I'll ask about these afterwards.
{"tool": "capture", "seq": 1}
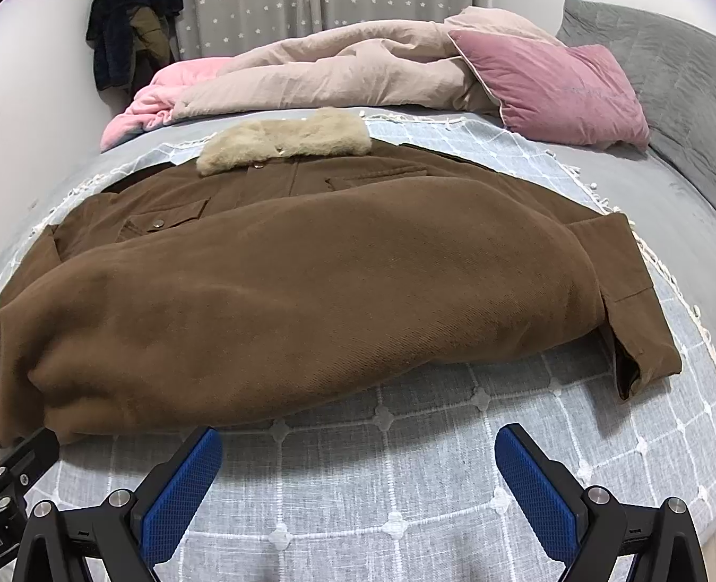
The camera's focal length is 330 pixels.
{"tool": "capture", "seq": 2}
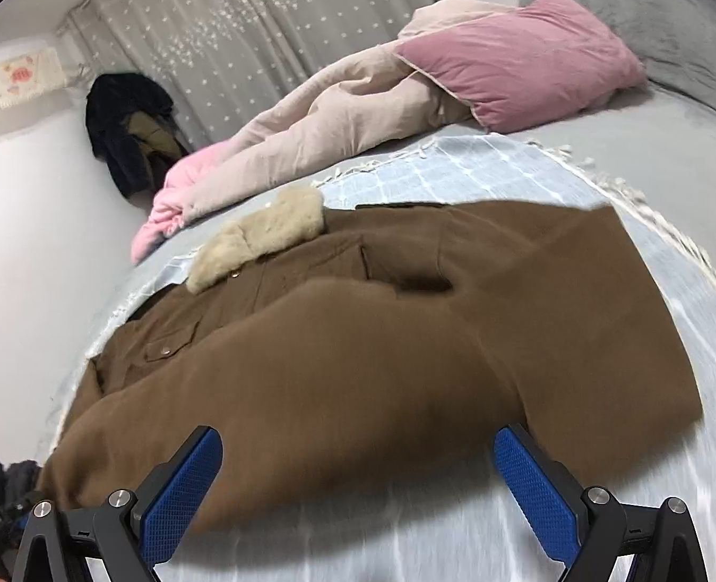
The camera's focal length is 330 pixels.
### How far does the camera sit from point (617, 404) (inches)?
5.6

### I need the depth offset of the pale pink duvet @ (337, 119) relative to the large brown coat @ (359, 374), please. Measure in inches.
20.8

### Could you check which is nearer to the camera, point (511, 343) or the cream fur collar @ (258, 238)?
point (511, 343)

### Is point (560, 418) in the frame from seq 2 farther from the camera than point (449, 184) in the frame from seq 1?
no

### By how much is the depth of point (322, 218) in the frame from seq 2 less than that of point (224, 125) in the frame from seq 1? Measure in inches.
8.1

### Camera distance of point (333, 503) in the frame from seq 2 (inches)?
8.4

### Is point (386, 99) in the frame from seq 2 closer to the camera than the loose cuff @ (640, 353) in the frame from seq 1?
no

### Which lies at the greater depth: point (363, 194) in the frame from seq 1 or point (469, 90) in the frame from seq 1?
point (469, 90) in the frame from seq 1

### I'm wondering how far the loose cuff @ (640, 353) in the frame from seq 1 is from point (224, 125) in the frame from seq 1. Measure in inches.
33.4

